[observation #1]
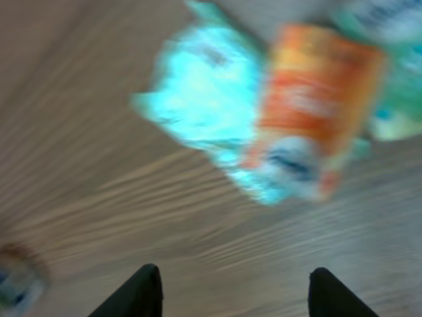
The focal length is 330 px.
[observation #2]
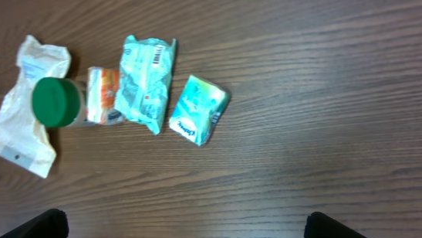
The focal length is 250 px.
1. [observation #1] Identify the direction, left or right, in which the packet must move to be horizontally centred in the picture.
left
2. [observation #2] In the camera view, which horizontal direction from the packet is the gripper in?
right
